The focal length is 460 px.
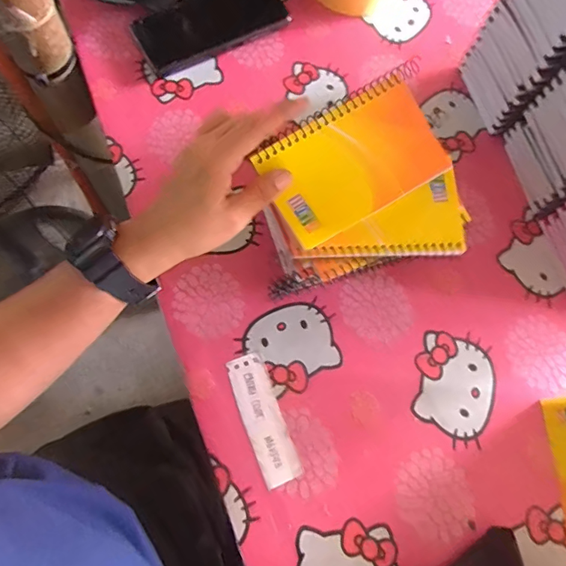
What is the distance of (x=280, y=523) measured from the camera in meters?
0.362

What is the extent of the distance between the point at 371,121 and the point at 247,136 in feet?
0.332

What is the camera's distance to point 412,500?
14.62 inches

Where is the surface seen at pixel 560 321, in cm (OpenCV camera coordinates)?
(25.4, 3.6, 42.4)

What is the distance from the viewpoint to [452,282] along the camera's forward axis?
0.432m

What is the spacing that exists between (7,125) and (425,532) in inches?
29.63

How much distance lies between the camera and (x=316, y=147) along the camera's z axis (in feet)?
1.125

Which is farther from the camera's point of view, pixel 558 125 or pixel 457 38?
pixel 457 38

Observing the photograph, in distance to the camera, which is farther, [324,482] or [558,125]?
[558,125]

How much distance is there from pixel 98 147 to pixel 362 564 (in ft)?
1.785

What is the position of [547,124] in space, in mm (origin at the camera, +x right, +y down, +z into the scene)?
(243, -146, 424)

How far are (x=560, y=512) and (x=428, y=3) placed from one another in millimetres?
543

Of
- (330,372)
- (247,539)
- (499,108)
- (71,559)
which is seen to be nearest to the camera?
(71,559)

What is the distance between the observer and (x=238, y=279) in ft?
1.397

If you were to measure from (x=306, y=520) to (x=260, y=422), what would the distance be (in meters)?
0.082

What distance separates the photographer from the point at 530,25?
16.00 inches

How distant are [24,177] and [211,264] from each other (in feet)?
1.807

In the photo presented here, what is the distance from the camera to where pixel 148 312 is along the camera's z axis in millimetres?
1347

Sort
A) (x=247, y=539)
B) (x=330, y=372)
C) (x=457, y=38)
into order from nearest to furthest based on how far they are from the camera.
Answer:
(x=247, y=539) → (x=330, y=372) → (x=457, y=38)

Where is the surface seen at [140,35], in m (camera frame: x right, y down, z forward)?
(-0.158, -0.275, 0.514)

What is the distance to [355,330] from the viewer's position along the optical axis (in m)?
0.414

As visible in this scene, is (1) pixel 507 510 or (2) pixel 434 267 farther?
(2) pixel 434 267

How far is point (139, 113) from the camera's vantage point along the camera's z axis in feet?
1.547
